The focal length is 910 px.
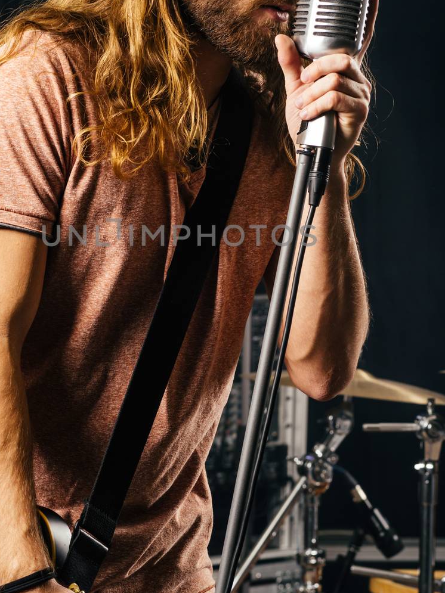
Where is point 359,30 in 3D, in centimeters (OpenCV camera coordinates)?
(18, -35, 120)

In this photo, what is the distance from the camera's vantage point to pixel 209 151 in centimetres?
162

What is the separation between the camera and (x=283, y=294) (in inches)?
42.4

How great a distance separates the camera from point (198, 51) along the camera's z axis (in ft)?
5.52

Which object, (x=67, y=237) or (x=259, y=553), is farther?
(x=259, y=553)

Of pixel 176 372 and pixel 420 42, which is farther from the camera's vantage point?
pixel 420 42

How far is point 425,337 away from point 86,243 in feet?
9.22

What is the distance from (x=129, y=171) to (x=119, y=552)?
0.61m

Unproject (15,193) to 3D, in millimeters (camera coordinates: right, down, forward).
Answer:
(-304, -151, 1320)

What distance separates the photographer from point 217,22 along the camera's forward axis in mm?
1573

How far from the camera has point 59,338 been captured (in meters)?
1.46

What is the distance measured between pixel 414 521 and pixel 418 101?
1.86 m

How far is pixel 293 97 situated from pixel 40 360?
0.58 meters

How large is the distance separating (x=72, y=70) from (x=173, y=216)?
0.98 feet

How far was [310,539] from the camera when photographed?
349 centimetres

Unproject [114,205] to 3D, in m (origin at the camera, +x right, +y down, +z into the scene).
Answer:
(-0.17, -0.15, 1.45)

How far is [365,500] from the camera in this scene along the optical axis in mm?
3475

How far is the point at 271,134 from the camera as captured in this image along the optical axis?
1745 mm

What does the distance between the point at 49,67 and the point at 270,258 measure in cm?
54

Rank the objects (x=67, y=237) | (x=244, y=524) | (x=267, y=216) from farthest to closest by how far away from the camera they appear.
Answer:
(x=267, y=216), (x=67, y=237), (x=244, y=524)

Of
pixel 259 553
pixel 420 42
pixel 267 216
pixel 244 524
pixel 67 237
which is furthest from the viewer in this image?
pixel 420 42

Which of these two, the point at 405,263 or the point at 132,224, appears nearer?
the point at 132,224

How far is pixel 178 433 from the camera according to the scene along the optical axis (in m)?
1.56
